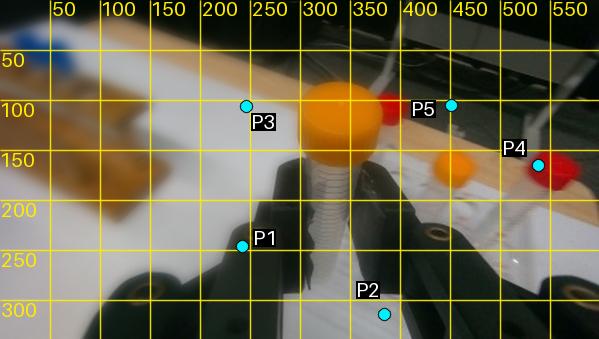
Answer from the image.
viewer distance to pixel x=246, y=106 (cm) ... 38
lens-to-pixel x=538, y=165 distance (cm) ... 16
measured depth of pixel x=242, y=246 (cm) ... 7
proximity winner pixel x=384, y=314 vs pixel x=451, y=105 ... pixel x=384, y=314
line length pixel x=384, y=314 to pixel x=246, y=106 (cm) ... 27
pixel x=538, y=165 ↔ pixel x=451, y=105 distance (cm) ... 160
